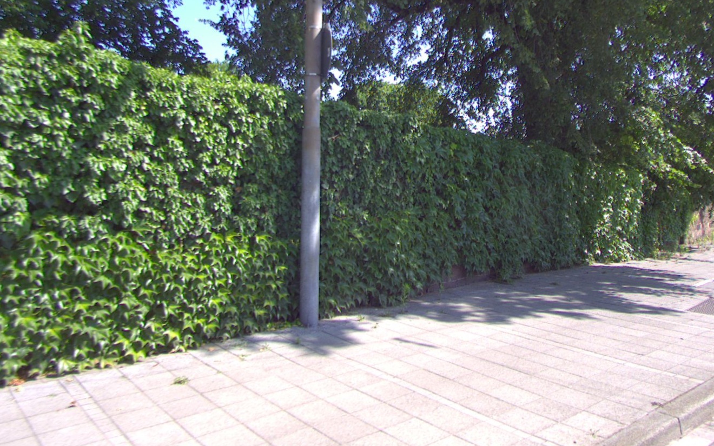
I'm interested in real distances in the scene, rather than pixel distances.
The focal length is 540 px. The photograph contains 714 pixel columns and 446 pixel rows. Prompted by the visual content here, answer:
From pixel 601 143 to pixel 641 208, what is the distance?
2.45 meters

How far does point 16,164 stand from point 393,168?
4195 millimetres

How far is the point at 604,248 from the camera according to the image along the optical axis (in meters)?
10.9

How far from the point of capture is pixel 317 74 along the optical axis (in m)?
15.4

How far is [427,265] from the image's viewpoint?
7.44 meters

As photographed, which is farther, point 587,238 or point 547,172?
point 587,238

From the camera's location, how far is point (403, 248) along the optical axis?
23.1 feet

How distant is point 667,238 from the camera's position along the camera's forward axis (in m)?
14.9

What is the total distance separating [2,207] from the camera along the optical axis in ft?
12.6

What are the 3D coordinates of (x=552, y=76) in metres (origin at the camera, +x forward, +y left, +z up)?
(11.18, -4.14, 2.99)

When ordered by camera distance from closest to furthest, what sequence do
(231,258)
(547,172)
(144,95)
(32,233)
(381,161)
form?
(32,233) → (144,95) → (231,258) → (381,161) → (547,172)

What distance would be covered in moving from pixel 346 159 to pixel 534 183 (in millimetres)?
4502

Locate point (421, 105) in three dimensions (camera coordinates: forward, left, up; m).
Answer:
(17.79, -2.15, 3.80)

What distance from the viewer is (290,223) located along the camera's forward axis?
5.82 meters

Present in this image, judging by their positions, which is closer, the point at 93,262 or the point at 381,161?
the point at 93,262

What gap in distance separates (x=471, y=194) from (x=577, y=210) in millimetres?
3448

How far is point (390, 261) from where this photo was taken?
6837mm

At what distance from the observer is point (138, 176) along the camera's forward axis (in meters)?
4.65

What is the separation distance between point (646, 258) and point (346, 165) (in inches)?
333

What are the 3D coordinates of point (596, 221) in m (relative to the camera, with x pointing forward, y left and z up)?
(10.90, -4.88, 0.03)

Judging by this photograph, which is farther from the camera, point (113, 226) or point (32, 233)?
point (113, 226)

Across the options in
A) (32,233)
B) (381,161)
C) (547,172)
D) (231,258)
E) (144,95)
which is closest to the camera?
(32,233)

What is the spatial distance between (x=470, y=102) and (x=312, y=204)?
15165 mm
